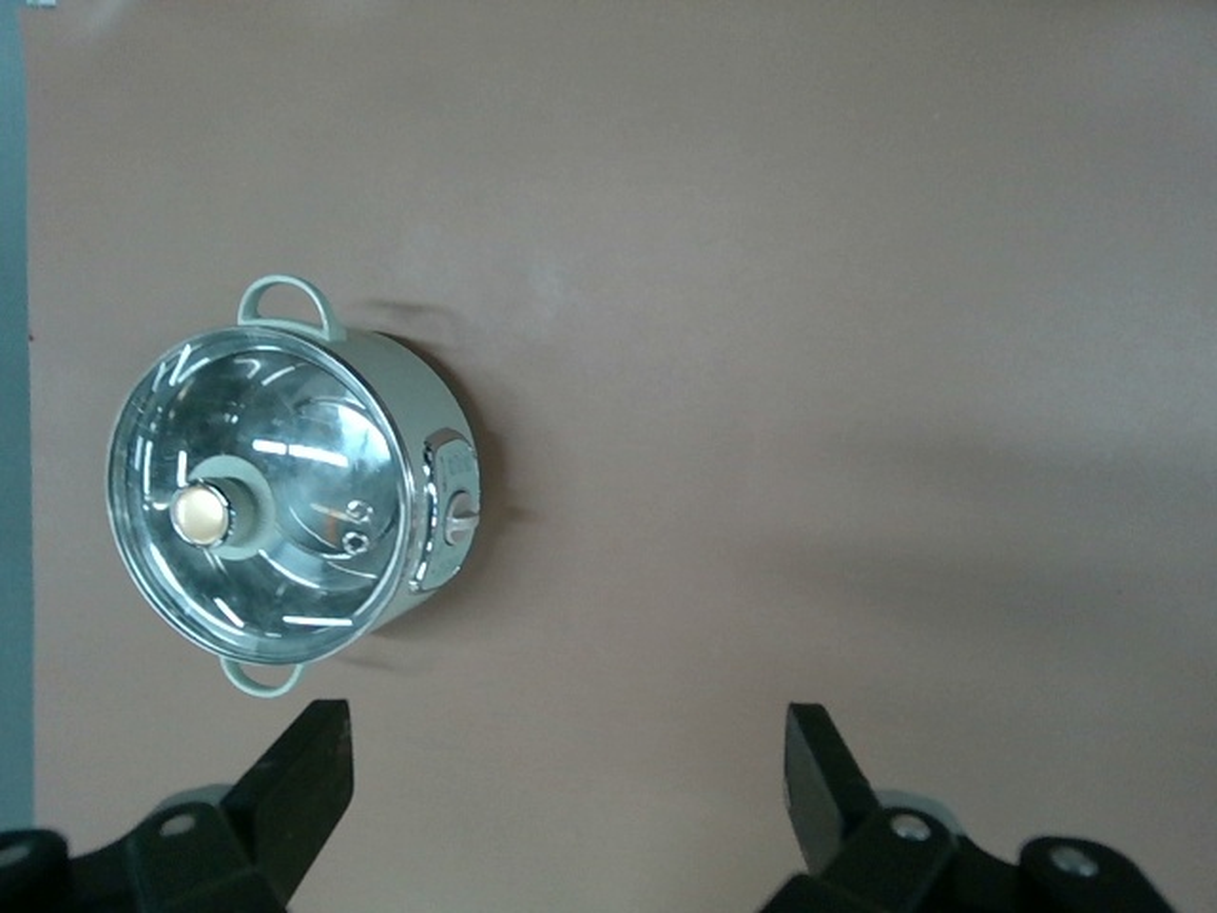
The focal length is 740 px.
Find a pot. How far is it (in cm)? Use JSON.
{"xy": [297, 485], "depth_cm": 59.4}
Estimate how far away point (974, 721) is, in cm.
57.2
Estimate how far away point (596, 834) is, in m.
0.645
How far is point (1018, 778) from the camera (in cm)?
57.1
